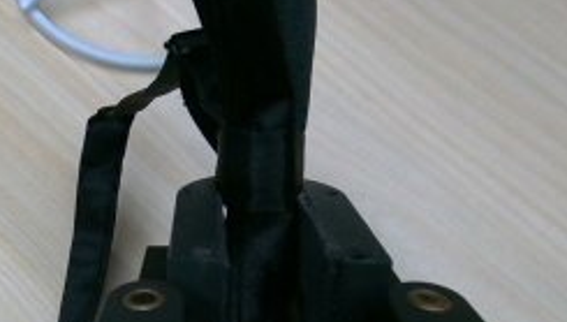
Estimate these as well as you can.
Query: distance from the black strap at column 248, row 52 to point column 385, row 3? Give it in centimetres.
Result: Measured in 3D, the distance from the black strap at column 248, row 52 to point column 385, row 3 is 18.6 cm.
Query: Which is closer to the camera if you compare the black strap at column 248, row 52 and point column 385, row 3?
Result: Weighing the black strap at column 248, row 52 against point column 385, row 3 for camera distance, the nearer is the black strap at column 248, row 52.
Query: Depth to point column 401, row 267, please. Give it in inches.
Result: The z-distance from the camera to point column 401, row 267 is 8.3 in.
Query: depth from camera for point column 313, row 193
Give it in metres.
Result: The range from the camera to point column 313, row 193 is 0.097 m.
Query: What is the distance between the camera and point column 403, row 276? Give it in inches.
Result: From the viewpoint of this photo, point column 403, row 276 is 8.3 in away.
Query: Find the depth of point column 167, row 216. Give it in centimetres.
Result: The depth of point column 167, row 216 is 19.9 cm.
